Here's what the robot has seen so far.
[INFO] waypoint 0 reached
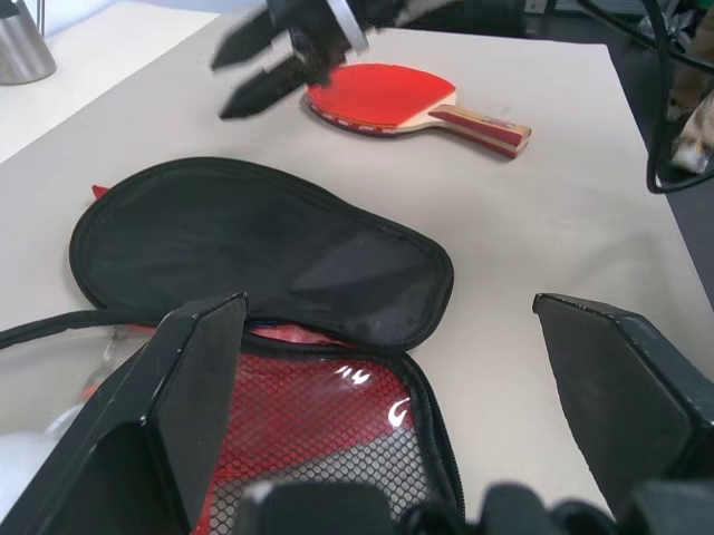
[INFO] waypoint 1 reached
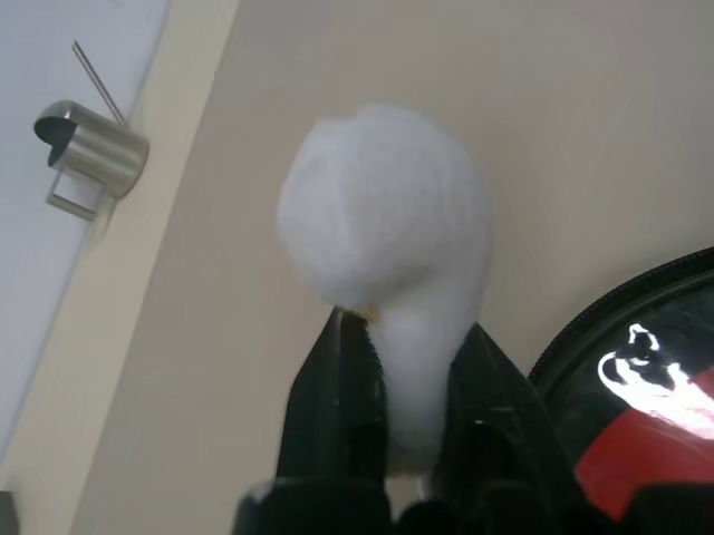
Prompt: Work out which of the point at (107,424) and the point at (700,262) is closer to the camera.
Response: The point at (700,262), it seems.

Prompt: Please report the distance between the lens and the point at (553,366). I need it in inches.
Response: Roughly 5.4 in.

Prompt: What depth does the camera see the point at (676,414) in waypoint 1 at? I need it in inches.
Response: Approximately 4.5 in.

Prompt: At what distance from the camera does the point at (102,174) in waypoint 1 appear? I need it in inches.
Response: The point at (102,174) in waypoint 1 sits about 17.1 in away.

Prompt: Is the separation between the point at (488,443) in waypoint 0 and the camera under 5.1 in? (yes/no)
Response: No.

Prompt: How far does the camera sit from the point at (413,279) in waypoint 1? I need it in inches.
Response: I'd estimate 2.5 in.

